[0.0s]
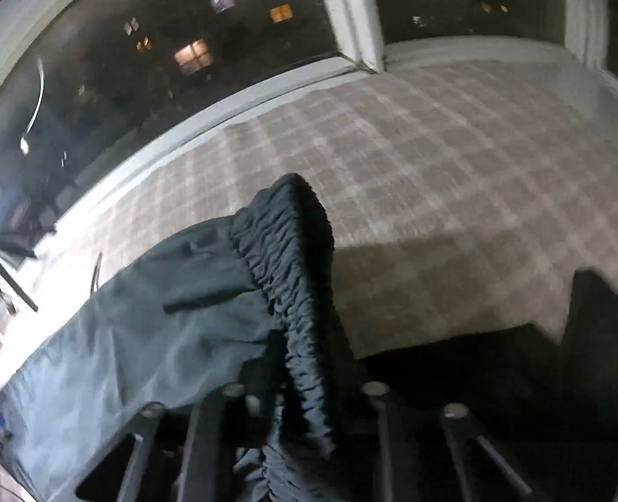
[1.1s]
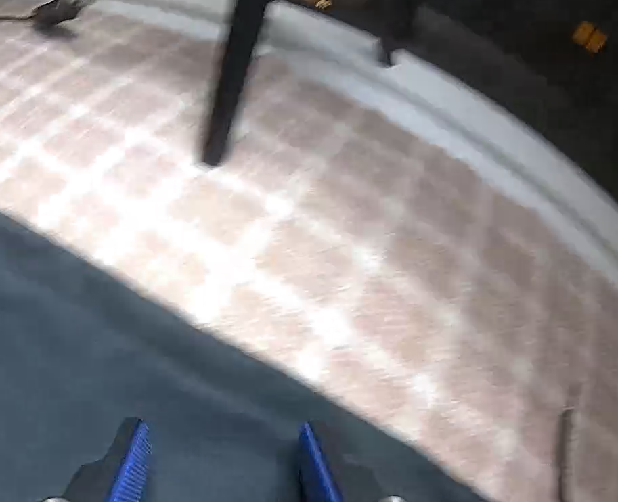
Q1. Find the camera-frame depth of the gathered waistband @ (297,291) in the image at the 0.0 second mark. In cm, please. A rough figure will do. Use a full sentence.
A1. The camera sees the gathered waistband @ (297,291) in the image at the 0.0 second mark at a depth of 12 centimetres.

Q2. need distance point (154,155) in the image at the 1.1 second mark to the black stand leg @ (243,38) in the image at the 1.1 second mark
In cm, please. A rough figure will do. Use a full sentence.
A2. Point (154,155) in the image at the 1.1 second mark and the black stand leg @ (243,38) in the image at the 1.1 second mark sit about 8 centimetres from each other.

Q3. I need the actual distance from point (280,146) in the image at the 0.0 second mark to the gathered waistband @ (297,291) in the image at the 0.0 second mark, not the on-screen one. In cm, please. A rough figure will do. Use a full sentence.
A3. The segment joining point (280,146) in the image at the 0.0 second mark and the gathered waistband @ (297,291) in the image at the 0.0 second mark has a length of 18 centimetres.

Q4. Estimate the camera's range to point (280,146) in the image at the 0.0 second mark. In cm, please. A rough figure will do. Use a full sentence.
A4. Point (280,146) in the image at the 0.0 second mark appears at a camera distance of 26 centimetres.

